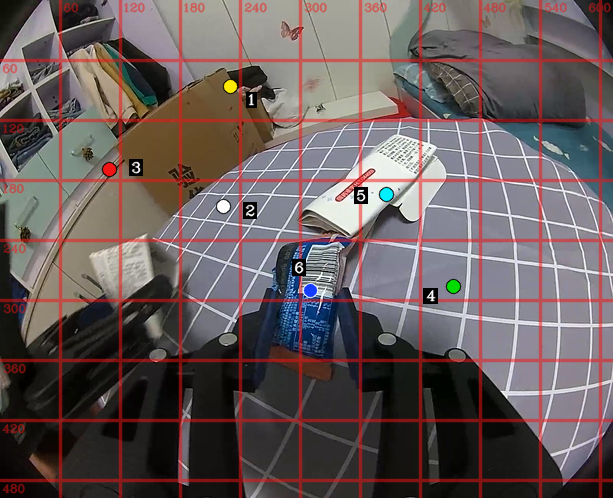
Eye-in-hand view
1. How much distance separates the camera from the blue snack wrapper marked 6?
I'd estimate 11.6 centimetres.
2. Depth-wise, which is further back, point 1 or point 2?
Point 1 is more distant.
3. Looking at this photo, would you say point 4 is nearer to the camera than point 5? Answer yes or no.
Yes.
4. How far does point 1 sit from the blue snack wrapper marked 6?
Roughly 97.7 centimetres.
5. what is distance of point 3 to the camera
65.5 centimetres, roughly.
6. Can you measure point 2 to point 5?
It's about 16.9 centimetres.
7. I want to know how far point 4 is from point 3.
That's roughly 105.7 centimetres.
